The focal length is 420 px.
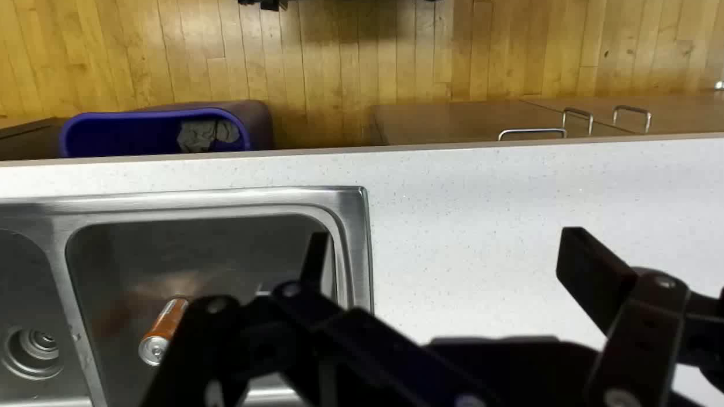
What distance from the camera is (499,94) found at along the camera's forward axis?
1.349 m

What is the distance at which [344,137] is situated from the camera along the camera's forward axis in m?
1.384

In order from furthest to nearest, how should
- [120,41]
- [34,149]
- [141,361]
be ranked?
[120,41]
[34,149]
[141,361]

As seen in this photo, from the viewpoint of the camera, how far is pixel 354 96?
1340 mm

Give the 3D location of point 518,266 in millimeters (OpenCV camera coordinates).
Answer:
(217, 87, 586)

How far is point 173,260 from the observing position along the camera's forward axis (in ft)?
2.322

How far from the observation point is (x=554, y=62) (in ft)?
4.321

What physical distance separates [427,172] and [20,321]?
2.451 ft

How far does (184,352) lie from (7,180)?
593 millimetres

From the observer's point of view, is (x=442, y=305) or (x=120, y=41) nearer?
(x=442, y=305)

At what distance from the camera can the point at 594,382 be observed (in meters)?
0.072

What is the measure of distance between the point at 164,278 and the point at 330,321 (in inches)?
27.94

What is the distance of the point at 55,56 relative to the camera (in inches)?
50.57

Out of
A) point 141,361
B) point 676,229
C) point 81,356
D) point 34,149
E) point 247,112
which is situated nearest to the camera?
point 676,229

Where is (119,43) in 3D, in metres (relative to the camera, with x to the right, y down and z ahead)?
(-0.730, -0.483, 1.275)

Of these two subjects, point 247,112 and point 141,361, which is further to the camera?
point 247,112

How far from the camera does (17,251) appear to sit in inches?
27.36

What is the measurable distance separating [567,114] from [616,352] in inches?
46.71

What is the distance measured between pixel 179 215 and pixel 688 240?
2.231ft

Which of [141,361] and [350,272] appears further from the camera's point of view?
[141,361]

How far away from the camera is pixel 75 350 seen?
769 mm

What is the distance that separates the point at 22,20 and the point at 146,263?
1053 mm

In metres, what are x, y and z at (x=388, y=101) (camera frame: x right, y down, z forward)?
(0.084, -0.325, 1.348)
